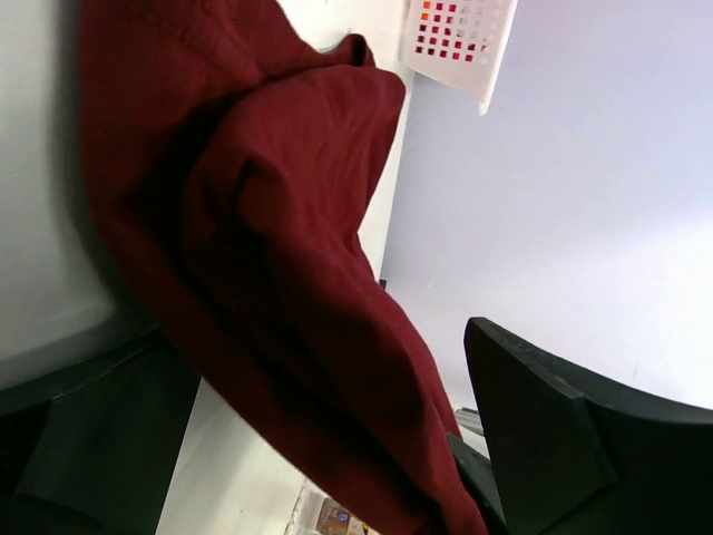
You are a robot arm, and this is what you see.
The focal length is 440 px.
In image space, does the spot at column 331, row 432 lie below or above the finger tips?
below
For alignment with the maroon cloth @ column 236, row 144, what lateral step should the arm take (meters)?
left 0.021 m
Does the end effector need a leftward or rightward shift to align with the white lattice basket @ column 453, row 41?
right
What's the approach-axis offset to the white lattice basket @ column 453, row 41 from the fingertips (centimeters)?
roughly 37.0 cm
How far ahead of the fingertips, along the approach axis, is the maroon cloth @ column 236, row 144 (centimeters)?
roughly 0.6 cm
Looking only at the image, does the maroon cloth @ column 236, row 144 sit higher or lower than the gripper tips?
higher
